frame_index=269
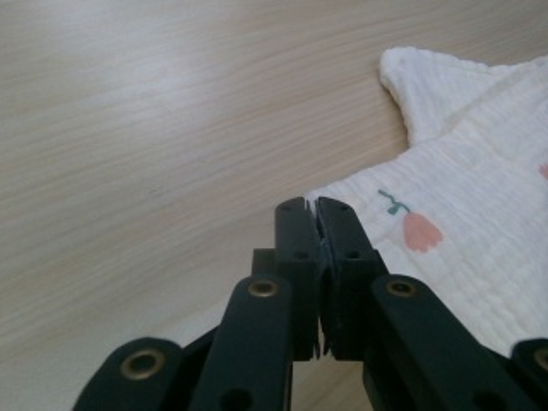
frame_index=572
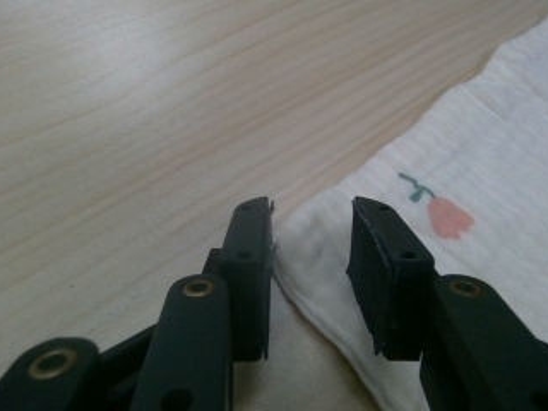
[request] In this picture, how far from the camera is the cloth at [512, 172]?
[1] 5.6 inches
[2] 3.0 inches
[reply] 1
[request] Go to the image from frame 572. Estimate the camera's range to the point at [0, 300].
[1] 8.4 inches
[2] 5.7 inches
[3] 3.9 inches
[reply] 3
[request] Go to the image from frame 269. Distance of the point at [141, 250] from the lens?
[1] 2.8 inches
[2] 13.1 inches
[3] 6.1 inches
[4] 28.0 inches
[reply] 3
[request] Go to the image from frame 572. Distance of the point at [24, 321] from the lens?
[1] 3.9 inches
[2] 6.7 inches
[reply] 1
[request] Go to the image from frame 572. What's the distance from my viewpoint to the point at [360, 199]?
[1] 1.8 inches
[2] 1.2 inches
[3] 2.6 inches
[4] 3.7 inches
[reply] 4
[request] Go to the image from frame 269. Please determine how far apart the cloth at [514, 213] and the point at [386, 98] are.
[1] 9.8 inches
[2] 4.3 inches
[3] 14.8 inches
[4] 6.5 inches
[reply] 2
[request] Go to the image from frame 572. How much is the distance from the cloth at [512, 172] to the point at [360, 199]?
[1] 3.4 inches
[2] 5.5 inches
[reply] 1
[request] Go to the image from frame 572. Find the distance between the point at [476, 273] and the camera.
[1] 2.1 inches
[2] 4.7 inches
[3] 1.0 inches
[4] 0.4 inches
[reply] 2
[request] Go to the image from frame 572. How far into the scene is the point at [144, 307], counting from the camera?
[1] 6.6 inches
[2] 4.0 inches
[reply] 2
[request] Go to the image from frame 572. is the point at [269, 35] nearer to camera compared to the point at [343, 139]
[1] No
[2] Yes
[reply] 1
